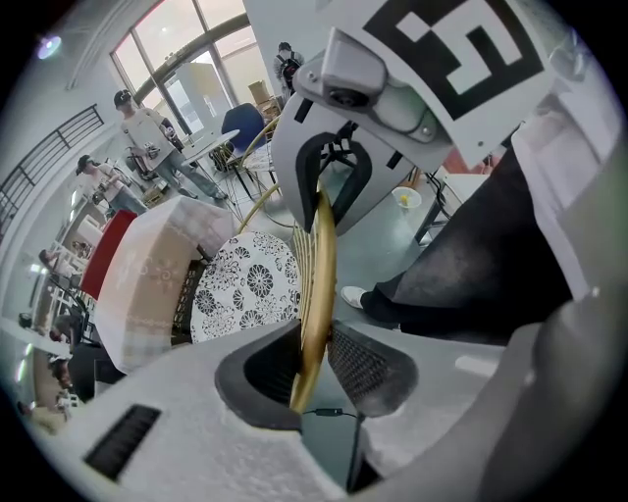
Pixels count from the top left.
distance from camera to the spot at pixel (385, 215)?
1029 mm
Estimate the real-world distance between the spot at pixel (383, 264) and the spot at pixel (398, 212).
467 mm
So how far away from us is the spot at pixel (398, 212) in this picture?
1023 mm
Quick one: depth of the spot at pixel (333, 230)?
116 mm
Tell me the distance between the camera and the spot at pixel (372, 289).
788 mm
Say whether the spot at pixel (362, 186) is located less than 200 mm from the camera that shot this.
yes
